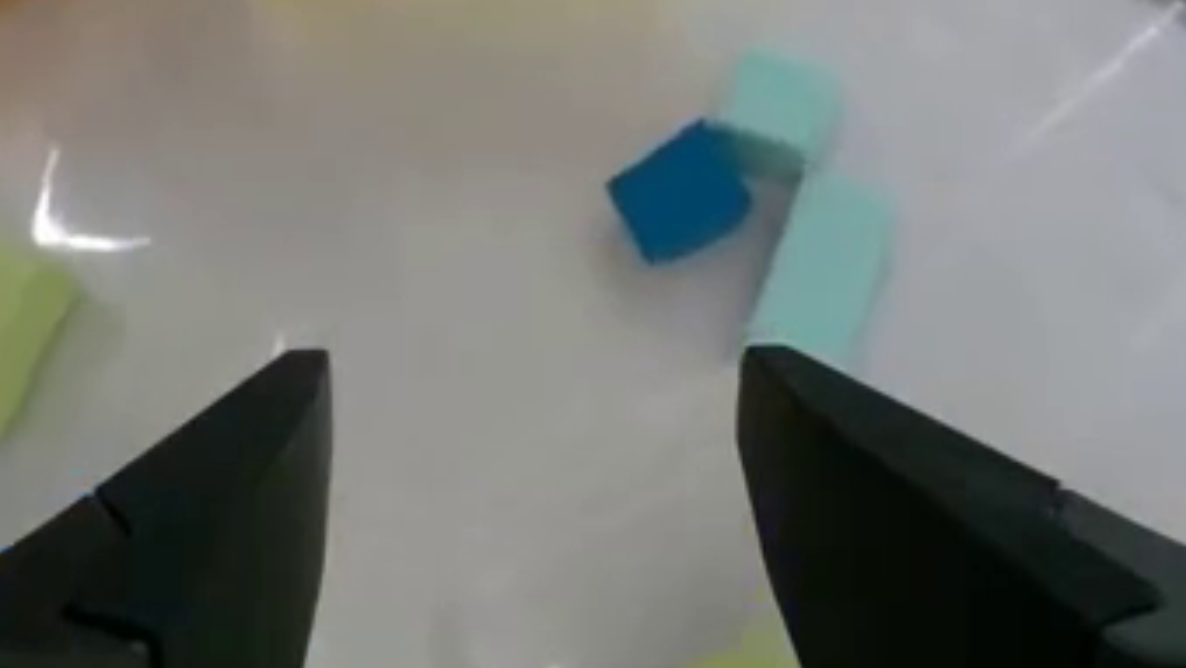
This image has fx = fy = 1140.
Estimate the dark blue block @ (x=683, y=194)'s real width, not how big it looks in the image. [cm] 4.0
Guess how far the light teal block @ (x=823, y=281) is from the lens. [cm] 34.5
